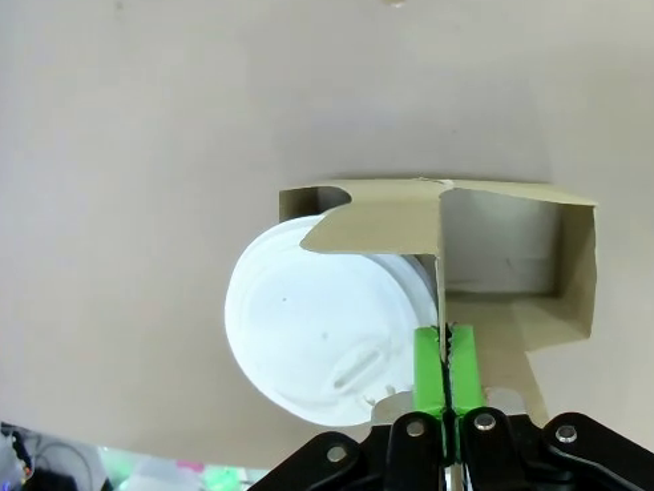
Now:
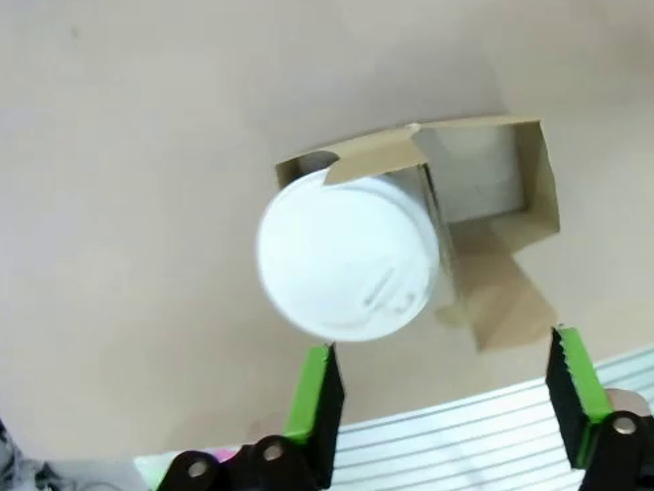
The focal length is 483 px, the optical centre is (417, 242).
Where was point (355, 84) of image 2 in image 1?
[397, 121]
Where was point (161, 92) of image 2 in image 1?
[191, 84]
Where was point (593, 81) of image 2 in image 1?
[653, 169]
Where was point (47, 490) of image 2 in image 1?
[10, 437]
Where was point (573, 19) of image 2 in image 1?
[645, 97]
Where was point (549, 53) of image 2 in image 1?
[613, 130]
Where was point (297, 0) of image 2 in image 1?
[353, 16]
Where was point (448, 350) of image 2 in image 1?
hidden
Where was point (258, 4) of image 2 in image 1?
[311, 12]
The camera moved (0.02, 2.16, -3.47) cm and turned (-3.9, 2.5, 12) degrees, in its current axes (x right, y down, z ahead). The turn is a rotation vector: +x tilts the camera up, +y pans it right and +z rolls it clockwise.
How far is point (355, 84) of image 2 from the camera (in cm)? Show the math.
In image 1: (397, 121)
Lens distortion: too large to triangulate
Estimated depth ≈ 37.0 cm
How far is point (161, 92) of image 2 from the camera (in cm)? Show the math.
In image 1: (191, 84)
Lens distortion: too large to triangulate
Estimated depth ≈ 35.8 cm
